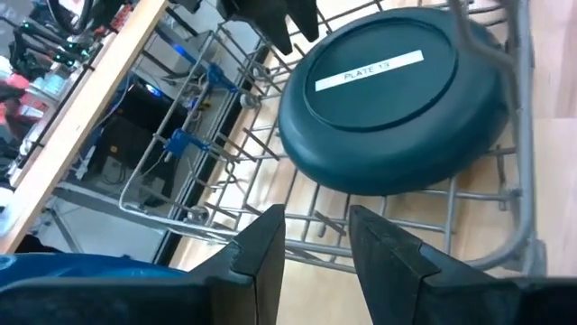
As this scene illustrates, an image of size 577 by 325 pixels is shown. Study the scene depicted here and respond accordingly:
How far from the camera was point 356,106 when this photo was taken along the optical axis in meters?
0.22

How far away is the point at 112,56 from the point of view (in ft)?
6.00

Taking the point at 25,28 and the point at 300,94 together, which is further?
the point at 25,28

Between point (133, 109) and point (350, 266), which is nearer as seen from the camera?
point (350, 266)

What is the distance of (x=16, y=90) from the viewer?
2057mm

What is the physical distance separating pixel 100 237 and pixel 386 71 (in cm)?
302.2

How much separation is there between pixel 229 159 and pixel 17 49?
9.106ft

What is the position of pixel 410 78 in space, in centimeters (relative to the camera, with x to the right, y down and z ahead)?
(8.6, -6.3, 21.0)

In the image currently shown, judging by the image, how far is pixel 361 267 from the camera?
0.299 feet

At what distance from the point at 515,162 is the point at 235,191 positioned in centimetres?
30.5

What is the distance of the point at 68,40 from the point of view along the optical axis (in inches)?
91.06

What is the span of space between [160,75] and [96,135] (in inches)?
46.91

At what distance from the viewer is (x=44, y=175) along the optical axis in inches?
58.10

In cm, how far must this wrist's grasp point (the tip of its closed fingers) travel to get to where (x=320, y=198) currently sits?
20.0

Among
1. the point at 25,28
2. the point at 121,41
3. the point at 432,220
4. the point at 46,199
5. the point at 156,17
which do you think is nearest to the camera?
the point at 432,220

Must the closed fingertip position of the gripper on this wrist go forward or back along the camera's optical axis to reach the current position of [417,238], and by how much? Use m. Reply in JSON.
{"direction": "back", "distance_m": 0.033}

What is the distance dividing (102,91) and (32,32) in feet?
4.34

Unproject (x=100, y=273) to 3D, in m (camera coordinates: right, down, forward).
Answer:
(-0.154, 0.087, 0.233)

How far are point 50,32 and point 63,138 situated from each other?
1304 millimetres

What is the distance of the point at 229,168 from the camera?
1.407 feet

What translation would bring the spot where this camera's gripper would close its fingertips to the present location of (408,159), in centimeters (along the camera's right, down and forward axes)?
(6.7, -2.3, 8.1)

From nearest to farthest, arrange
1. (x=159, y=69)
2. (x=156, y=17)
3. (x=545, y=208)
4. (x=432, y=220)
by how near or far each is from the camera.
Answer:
(x=545, y=208) < (x=432, y=220) < (x=156, y=17) < (x=159, y=69)

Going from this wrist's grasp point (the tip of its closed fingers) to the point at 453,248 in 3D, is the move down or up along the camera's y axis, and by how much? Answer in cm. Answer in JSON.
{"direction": "down", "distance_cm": 4.2}

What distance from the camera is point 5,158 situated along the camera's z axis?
2.06 metres

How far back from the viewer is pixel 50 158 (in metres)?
1.58

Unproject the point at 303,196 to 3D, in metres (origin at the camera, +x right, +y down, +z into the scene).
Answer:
(0.014, 0.034, 0.323)

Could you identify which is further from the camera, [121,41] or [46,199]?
[121,41]
